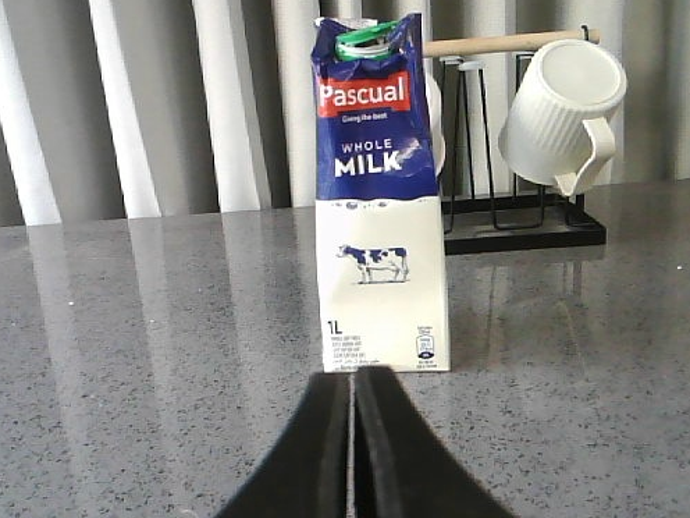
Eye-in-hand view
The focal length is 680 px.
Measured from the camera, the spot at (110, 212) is 82 cm away.
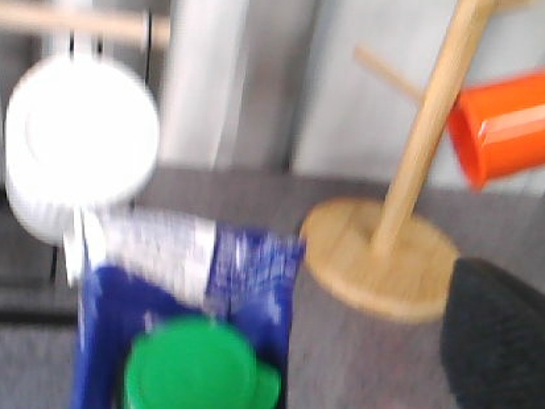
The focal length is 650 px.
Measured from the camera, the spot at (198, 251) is 18 cm away.
